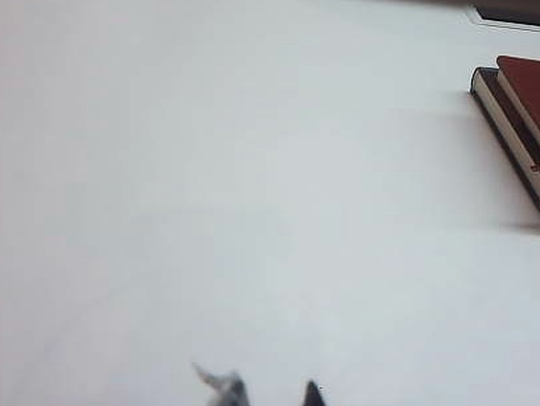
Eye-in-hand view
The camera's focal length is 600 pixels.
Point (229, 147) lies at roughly 406mm from the camera.
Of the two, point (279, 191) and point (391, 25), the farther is point (391, 25).
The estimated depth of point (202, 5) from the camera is 609mm.
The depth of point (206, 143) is 406mm.
